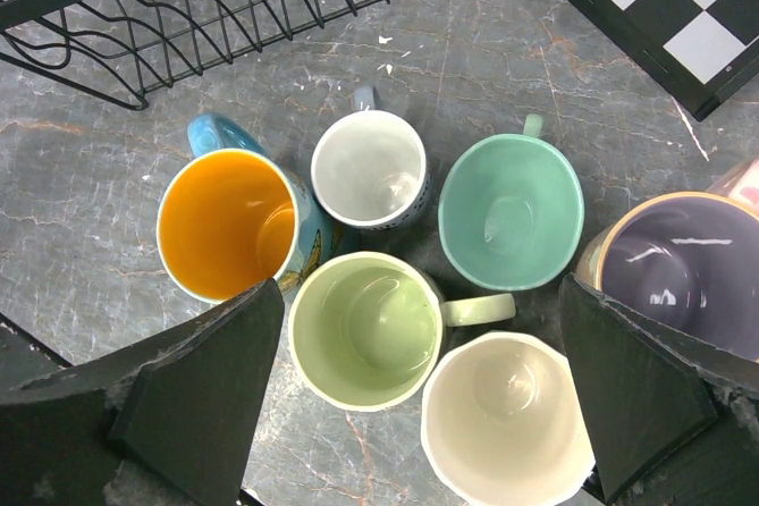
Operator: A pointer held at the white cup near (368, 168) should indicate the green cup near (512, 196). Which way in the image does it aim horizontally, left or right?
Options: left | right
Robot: right
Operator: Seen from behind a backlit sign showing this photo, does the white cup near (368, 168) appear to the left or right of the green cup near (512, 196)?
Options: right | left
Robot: right
